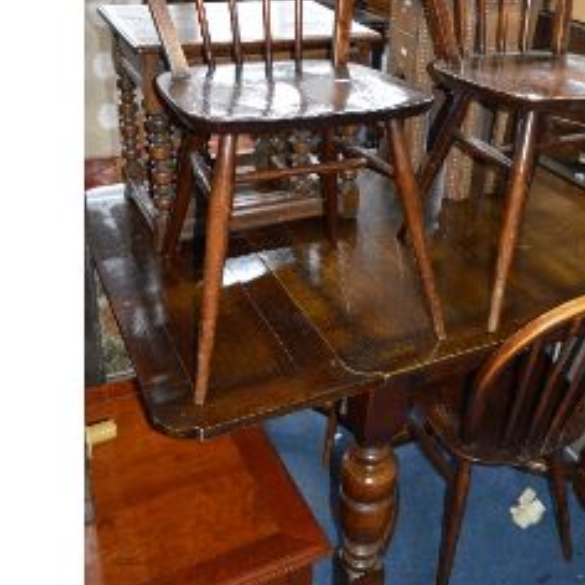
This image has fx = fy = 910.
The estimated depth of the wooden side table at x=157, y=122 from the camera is 5.3 ft.
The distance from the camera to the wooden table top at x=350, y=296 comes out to 5.0 ft.
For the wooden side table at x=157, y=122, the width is 1.8 ft.
